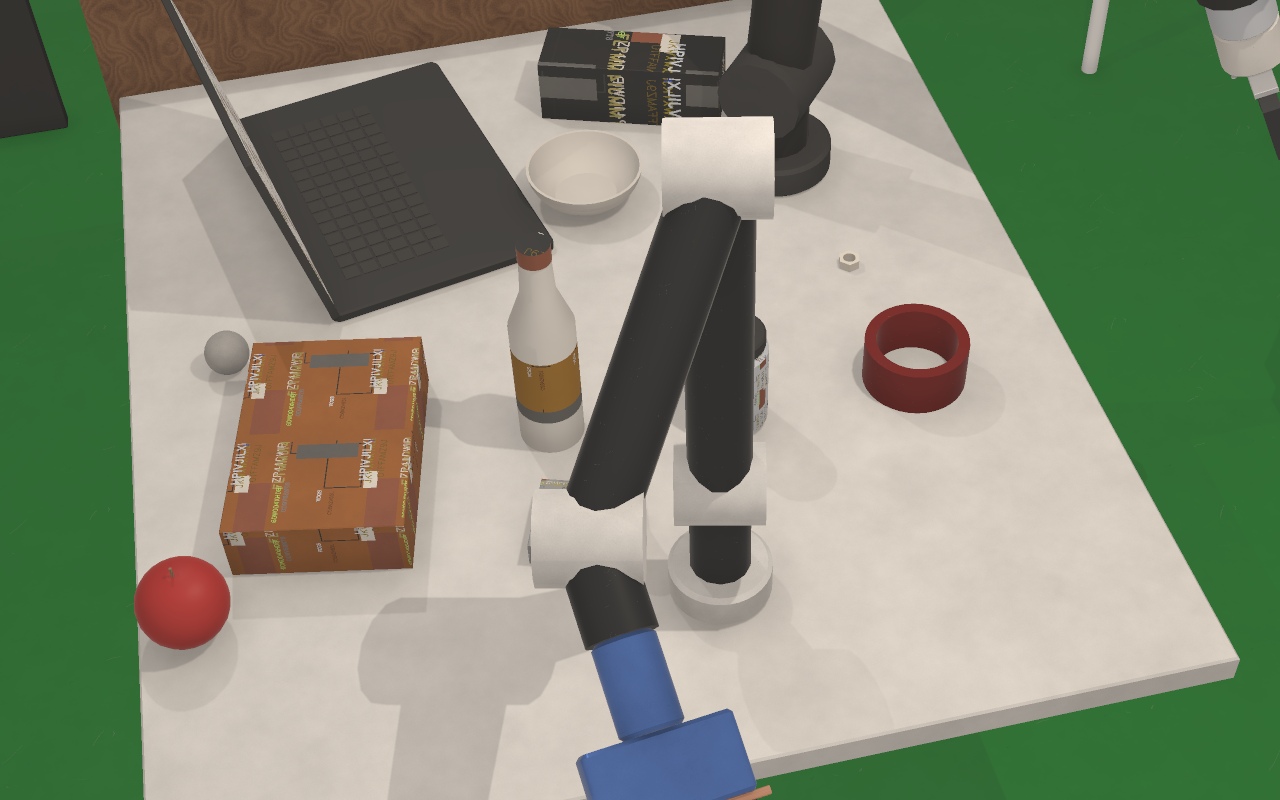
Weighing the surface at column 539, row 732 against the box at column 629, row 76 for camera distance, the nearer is the surface at column 539, row 732.
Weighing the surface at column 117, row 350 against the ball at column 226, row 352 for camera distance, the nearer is the ball at column 226, row 352.
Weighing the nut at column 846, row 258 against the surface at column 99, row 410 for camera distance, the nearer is the nut at column 846, row 258.
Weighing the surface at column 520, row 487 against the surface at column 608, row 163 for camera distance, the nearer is the surface at column 520, row 487.
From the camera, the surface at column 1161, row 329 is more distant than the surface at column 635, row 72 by 0.91 m.
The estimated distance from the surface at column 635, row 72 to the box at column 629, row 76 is 0.01 m.
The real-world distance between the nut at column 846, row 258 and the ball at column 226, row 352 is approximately 0.62 m.
